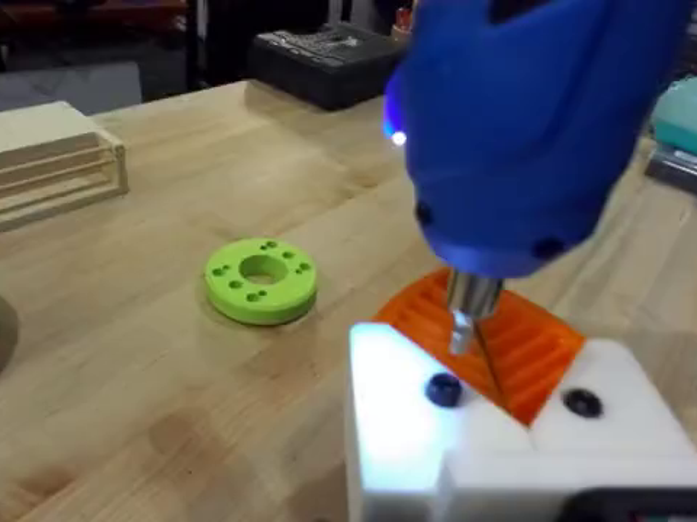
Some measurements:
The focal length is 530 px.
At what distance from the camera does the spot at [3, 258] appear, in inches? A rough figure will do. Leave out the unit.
16
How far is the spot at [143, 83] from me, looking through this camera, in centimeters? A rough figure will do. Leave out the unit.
294
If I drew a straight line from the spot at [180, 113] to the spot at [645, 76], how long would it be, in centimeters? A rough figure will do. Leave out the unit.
66
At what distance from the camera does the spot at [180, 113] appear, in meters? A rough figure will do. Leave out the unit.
0.66
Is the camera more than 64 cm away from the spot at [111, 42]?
Yes
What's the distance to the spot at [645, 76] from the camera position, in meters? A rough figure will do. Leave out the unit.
0.08
